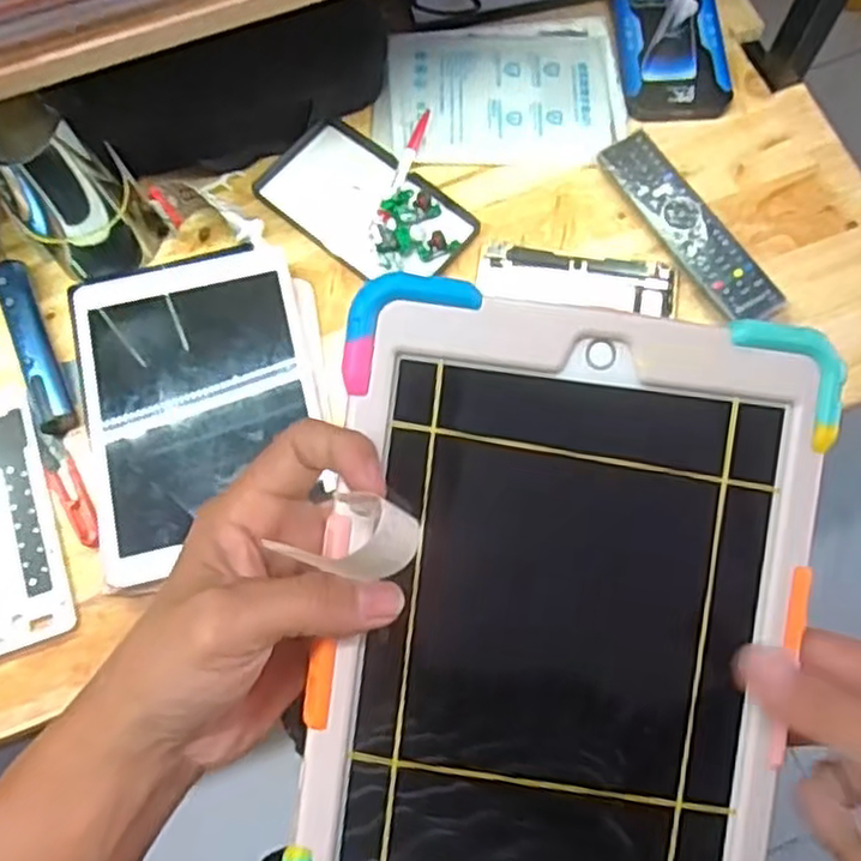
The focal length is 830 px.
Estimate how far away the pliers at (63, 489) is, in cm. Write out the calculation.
Opposite edges: (42, 432), (92, 549)
True size across the view ≈ 10.0 cm
Size in pixels = sqrt((92 - 42)^2 + (549 - 432)^2) = 127 px
Distance from the camera = focal length * true size / size in pixels = 830 * 10.0 / 127 = 65.4 cm
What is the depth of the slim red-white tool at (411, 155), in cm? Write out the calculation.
Opposite edges: (428, 109), (394, 190)
True size across the view ≈ 7.8 cm
Size in pixels = sqrt((428 - 394)^2 + (190 - 109)^2) = 88 px
Distance from the camera = focal length * true size / size in pixels = 830 * 7.8 / 88 = 73.6 cm
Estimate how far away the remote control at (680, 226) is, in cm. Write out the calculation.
Opposite edges: (614, 143), (765, 320)
True size across the view ≈ 19.7 cm
Size in pixels = sqrt((765 - 614)^2 + (320 - 143)^2) = 233 px
Distance from the camera = focal length * true size / size in pixels = 830 * 19.7 / 233 = 70.2 cm
